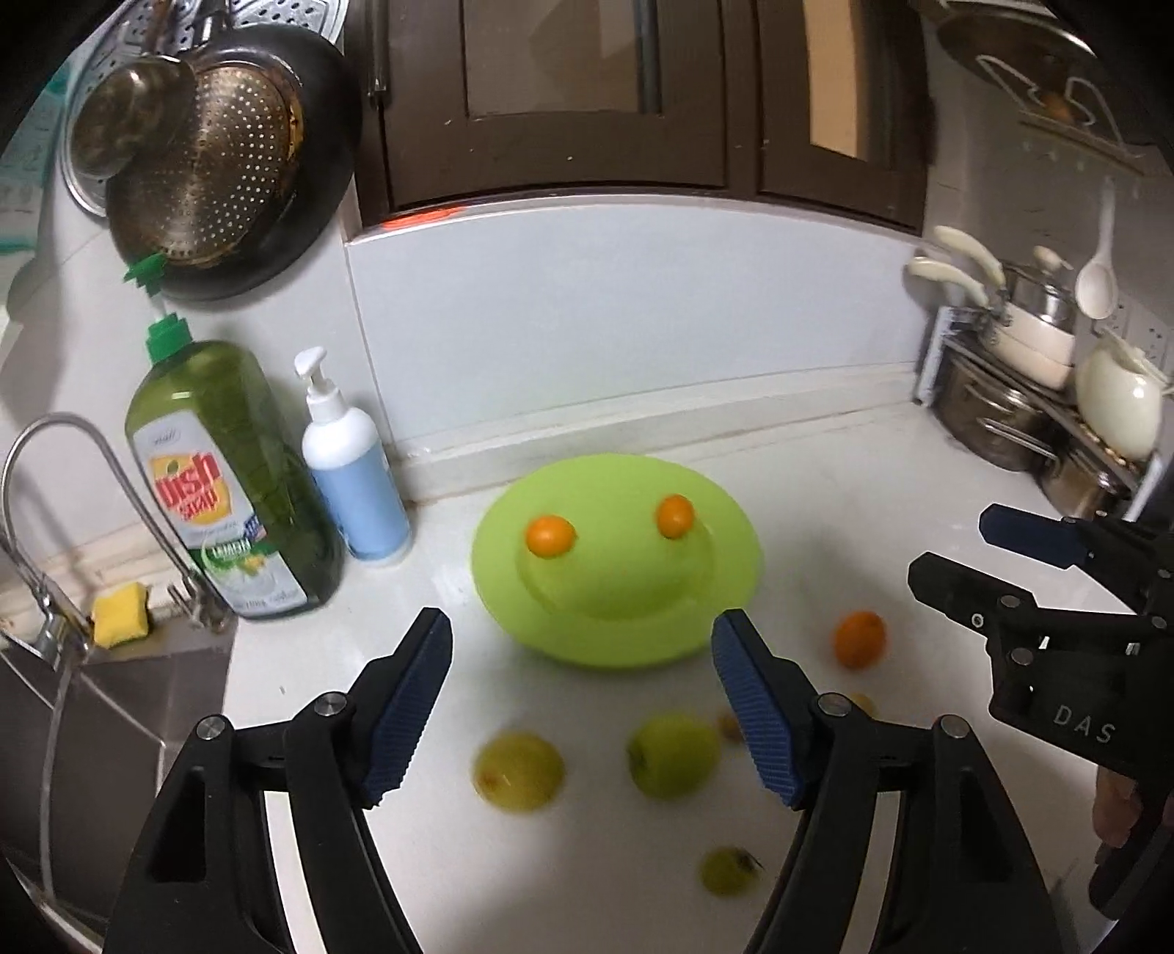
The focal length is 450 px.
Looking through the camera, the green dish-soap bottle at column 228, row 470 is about 0.22 meters away.
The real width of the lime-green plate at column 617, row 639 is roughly 0.22 meters.
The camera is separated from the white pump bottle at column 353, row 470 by 0.29 meters.
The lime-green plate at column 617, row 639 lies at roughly 0.29 meters from the camera.
